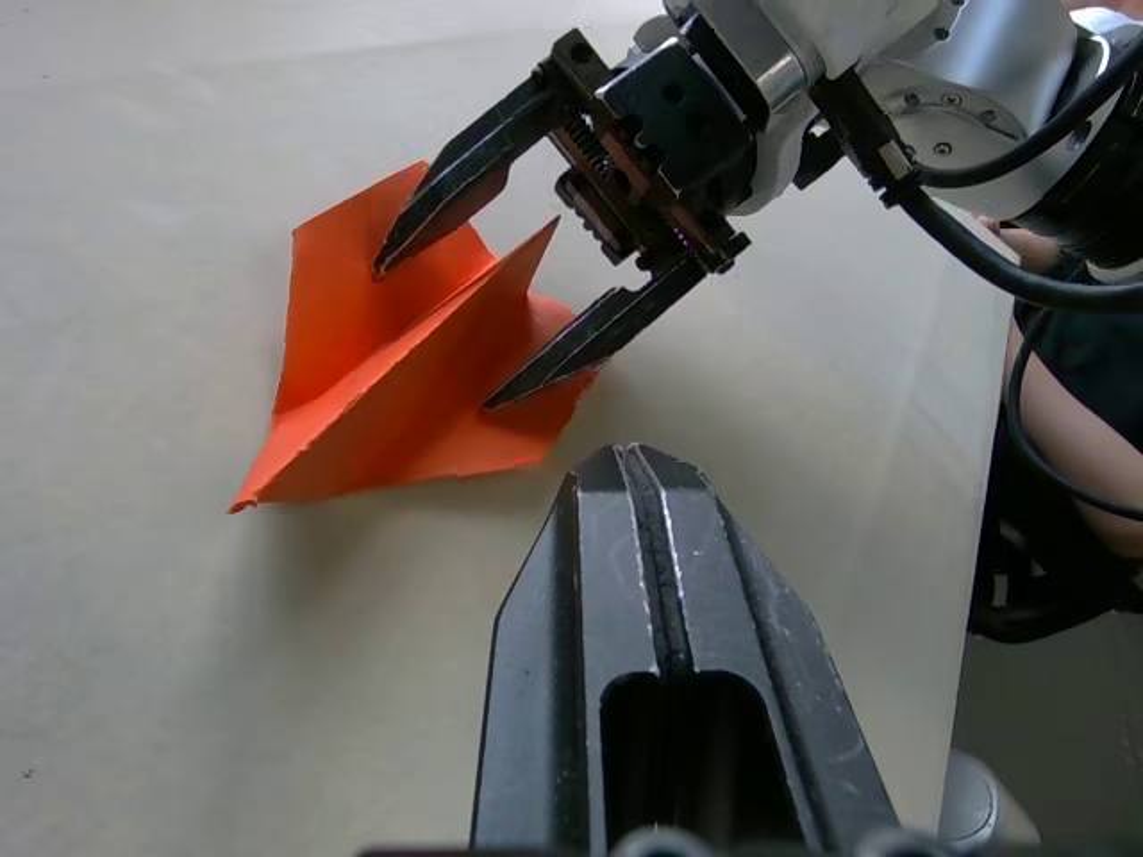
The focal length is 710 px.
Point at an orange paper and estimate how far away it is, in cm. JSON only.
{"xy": [395, 361], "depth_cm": 18.2}
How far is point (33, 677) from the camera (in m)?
0.138
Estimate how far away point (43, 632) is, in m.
0.143
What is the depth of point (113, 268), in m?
0.195
